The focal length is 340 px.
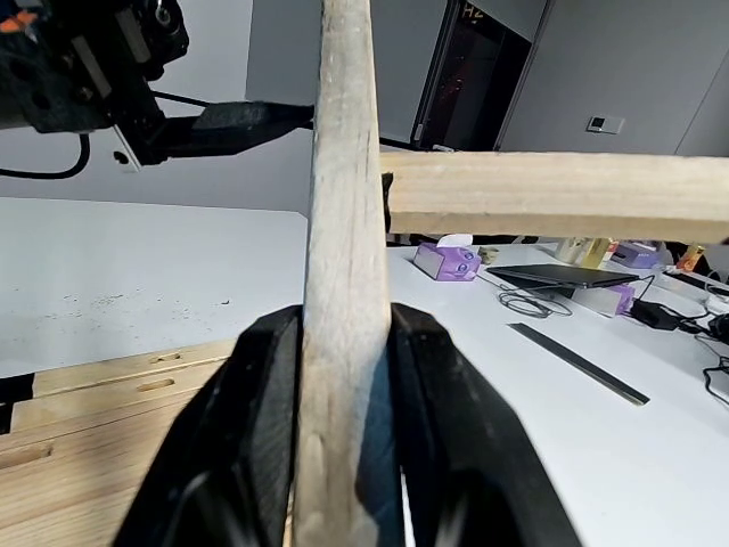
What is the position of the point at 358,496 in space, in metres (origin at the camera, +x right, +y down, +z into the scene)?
(0.000, 0.039, 0.067)

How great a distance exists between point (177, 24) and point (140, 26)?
28 mm

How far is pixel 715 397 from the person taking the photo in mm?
560

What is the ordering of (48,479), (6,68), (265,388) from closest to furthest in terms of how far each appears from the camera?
(265,388) → (6,68) → (48,479)

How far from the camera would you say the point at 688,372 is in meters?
0.615

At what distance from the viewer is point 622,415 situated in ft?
1.522

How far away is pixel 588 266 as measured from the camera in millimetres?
1058

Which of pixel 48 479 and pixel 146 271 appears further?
pixel 146 271

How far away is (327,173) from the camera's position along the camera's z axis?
10.1 centimetres

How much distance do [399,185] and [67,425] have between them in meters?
0.307

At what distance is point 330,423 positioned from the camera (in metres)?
0.072

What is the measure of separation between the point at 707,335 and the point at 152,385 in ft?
3.721

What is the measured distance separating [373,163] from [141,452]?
272 mm

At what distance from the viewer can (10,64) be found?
10.7 cm

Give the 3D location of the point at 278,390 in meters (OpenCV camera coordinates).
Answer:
(-0.015, 0.018, 0.066)

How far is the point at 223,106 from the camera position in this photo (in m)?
0.187

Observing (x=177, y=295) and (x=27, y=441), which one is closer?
(x=27, y=441)
